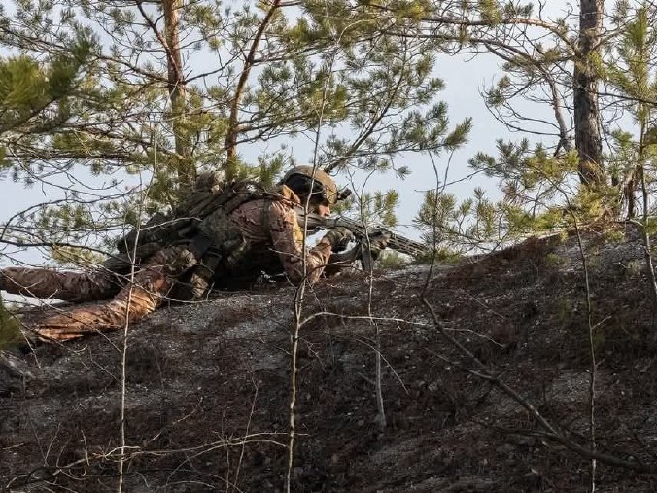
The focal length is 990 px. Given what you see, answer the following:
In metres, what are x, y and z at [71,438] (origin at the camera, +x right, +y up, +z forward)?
(-1.93, -1.44, 7.41)

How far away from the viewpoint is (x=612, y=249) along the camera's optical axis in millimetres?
8618

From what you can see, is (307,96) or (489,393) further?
(307,96)

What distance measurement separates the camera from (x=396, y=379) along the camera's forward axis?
759cm

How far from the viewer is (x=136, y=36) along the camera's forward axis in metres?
11.7

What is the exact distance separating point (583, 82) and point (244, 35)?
4.06m

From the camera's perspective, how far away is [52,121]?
466 centimetres

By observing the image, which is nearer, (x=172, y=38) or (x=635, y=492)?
(x=635, y=492)

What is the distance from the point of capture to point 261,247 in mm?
9872

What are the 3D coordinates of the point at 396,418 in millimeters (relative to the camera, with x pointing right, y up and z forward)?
(476, -1213, 6994)

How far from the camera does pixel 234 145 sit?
37.0ft

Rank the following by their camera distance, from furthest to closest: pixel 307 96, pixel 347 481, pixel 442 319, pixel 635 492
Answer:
pixel 307 96, pixel 442 319, pixel 347 481, pixel 635 492

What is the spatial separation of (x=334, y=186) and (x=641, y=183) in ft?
14.0

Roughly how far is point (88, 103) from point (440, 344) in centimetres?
384

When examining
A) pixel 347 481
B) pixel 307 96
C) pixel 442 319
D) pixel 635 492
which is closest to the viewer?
pixel 635 492

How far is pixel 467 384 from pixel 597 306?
1.18m

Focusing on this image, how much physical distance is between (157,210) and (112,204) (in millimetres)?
458

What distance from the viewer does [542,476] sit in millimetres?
5739

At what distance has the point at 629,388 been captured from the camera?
6495mm

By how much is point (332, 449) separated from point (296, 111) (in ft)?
17.3

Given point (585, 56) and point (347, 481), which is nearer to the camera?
point (347, 481)

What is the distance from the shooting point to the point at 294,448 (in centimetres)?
683

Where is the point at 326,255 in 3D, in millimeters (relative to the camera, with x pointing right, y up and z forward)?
(-24, -85, 9657)
